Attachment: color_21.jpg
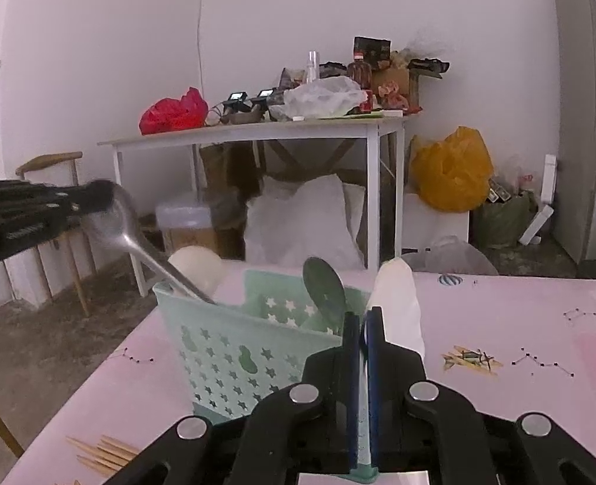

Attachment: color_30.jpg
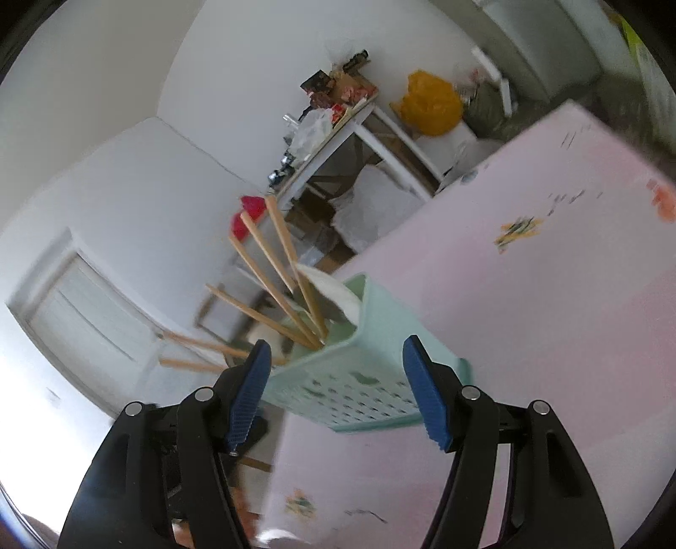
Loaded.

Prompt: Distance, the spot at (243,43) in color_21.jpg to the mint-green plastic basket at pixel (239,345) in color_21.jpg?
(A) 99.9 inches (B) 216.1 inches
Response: A

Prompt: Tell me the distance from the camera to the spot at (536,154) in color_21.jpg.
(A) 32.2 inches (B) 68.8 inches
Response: B

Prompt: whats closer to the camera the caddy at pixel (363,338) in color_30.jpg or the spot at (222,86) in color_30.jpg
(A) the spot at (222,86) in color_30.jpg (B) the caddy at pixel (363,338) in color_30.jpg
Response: B

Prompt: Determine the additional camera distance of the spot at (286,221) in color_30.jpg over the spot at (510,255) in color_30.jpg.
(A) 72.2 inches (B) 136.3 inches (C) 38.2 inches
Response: A

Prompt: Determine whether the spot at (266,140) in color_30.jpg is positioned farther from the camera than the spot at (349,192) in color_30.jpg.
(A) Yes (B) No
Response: A

